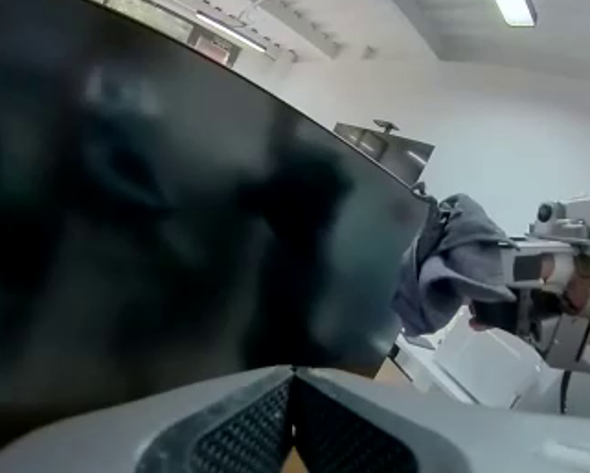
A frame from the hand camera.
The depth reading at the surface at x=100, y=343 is 0.18 meters.
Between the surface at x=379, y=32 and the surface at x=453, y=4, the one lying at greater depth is the surface at x=379, y=32.
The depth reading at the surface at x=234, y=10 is 3.53 meters.
